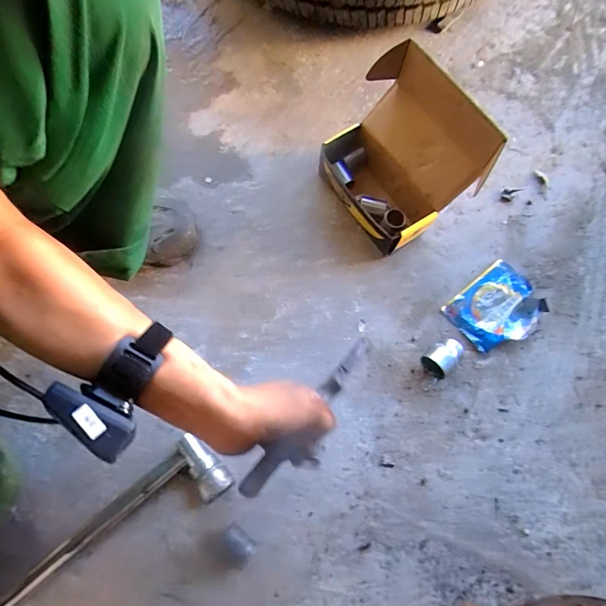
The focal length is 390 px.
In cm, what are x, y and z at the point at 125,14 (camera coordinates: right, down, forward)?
(-9.9, -16.0, 21.6)

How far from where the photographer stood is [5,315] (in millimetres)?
279

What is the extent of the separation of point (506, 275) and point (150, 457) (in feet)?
1.764

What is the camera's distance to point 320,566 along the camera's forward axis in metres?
0.459

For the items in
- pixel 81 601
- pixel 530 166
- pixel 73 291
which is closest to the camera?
pixel 73 291

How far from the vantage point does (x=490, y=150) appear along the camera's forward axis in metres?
0.436

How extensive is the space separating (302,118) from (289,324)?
0.342 m

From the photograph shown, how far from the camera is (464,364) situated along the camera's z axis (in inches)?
20.57

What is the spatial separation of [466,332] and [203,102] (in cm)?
54.4

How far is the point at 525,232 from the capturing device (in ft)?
1.903

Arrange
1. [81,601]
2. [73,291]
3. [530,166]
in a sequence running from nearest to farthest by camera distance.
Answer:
[73,291] → [81,601] → [530,166]

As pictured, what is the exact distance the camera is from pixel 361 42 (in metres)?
0.649

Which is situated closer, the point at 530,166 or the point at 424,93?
the point at 424,93

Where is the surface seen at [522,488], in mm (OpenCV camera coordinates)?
(275, 233, 488)

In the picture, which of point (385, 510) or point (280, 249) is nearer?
point (385, 510)

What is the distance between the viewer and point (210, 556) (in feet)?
1.501

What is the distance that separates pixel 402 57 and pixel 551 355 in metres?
0.434

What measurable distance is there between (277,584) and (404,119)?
59.6cm

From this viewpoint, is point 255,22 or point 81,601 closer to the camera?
point 81,601

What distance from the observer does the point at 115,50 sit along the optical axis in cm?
22.5

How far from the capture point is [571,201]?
59.1 centimetres

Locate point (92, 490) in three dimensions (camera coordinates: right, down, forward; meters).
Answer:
(-0.259, 0.230, 0.476)

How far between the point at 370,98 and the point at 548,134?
0.292 meters
